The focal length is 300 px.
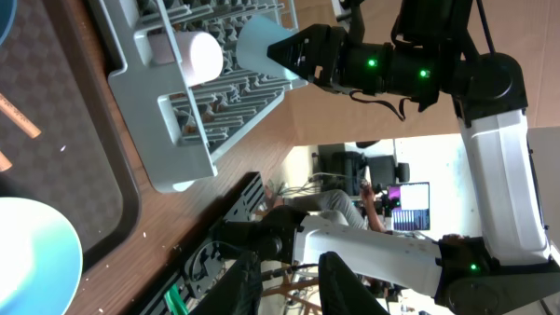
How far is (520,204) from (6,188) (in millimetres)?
501

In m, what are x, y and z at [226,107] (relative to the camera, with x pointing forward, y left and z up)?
(0.578, 0.100, 0.095)

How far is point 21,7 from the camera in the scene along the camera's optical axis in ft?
0.911

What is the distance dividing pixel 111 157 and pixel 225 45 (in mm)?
321

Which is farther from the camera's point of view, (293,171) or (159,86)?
(293,171)

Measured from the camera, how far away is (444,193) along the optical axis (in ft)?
11.078

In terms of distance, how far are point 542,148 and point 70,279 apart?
4.065m

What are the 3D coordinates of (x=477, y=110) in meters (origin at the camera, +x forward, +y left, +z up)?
(0.308, -0.206, 0.049)

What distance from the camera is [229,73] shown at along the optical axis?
584 millimetres

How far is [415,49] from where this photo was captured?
1.092 ft

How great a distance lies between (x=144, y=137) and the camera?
1.242 ft

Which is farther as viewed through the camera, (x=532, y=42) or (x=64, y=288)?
(x=532, y=42)

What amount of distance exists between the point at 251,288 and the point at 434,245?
406mm

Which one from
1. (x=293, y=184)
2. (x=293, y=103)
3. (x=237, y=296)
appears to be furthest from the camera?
(x=293, y=184)

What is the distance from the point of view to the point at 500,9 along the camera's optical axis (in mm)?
695

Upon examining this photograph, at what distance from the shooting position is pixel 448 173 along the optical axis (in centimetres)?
329.9

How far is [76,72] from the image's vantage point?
1.049 feet

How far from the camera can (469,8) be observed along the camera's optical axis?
30.2 centimetres

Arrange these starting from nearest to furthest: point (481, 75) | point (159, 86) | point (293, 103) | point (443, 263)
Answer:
point (481, 75)
point (159, 86)
point (443, 263)
point (293, 103)

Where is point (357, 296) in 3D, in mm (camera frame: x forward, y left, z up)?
(63, -16, -30)

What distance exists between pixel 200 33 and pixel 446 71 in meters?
0.280

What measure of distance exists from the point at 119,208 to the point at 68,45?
0.600ft

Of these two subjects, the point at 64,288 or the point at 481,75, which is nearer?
the point at 64,288
